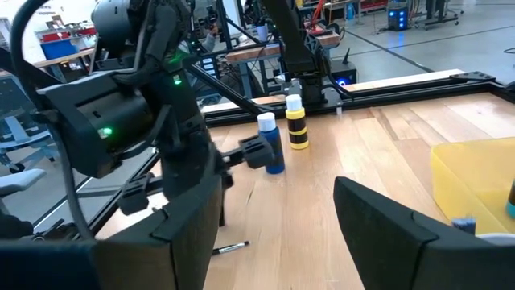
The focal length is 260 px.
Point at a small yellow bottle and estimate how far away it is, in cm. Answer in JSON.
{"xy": [295, 112], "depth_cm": 46.3}
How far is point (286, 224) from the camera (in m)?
0.334
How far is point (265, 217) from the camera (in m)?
0.353
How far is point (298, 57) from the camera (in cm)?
54.6
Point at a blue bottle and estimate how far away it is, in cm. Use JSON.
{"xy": [269, 130], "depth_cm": 40.6}
